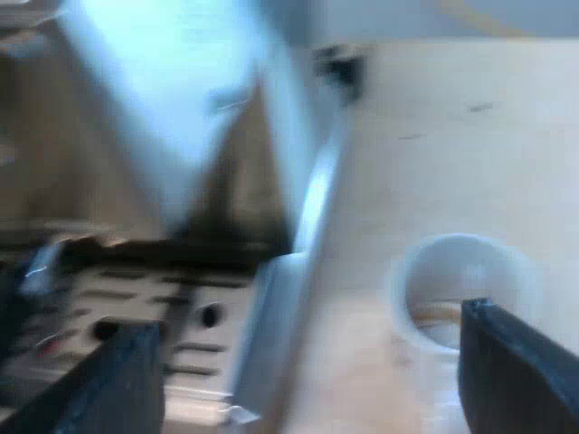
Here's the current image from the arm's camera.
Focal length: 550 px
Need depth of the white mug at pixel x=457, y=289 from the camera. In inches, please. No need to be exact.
16 in
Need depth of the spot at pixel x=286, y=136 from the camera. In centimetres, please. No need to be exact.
36 cm
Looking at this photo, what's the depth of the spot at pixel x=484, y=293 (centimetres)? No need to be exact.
38 cm
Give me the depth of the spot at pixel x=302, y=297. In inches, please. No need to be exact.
16 in
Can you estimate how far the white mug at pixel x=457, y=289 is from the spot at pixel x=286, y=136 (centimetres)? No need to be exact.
16 cm
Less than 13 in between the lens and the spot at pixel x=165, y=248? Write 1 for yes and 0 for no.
0
